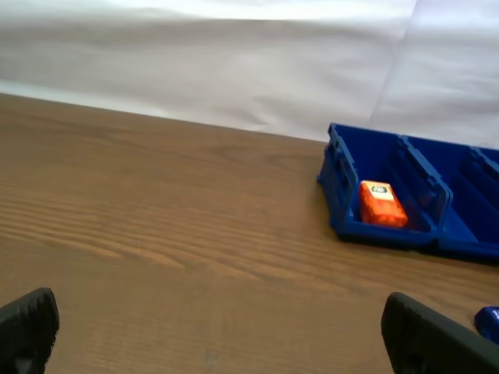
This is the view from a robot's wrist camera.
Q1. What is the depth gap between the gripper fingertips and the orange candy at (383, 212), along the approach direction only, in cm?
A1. 25.6cm

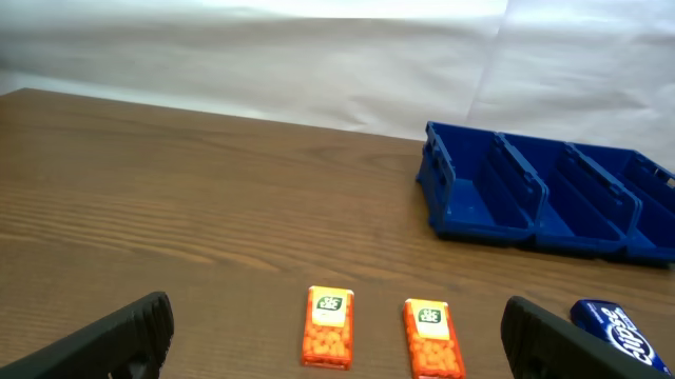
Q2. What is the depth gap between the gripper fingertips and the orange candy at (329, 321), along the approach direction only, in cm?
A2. 12.2cm

